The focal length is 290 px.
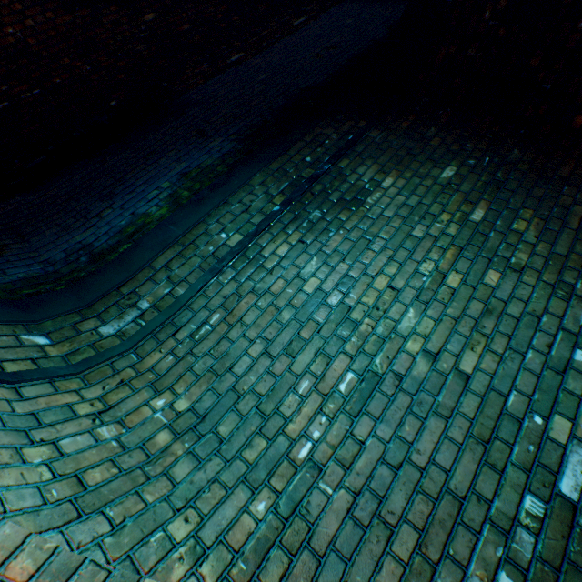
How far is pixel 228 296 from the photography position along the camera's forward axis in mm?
2033

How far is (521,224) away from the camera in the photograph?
2.12 meters

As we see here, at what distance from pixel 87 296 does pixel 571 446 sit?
295 cm

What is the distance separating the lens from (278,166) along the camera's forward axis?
9.14 ft

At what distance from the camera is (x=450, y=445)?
4.68ft

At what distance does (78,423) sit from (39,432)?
0.49 ft

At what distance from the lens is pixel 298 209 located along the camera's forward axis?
2434 mm

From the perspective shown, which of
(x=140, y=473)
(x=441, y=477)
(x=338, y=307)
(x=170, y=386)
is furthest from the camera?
(x=338, y=307)

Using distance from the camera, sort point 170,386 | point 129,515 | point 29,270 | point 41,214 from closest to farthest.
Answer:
point 129,515, point 170,386, point 29,270, point 41,214

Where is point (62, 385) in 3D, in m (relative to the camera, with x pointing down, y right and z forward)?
(0.48, -1.17, 1.49)

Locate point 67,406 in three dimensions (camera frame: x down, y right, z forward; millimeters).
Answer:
(552, -1071, 1396)

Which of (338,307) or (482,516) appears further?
(338,307)

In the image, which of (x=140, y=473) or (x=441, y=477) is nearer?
(x=140, y=473)

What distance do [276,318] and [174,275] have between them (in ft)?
2.92

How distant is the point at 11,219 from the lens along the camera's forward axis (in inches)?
105

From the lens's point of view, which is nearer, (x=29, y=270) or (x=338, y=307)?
(x=338, y=307)

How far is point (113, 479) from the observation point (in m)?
1.18

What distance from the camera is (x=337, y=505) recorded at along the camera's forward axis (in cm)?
132

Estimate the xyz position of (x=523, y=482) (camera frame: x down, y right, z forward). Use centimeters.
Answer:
(87, 106, 132)

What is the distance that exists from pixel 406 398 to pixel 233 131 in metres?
3.12

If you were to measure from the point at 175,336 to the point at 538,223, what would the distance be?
266 cm

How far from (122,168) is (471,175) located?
3326 mm

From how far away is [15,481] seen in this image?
962 mm
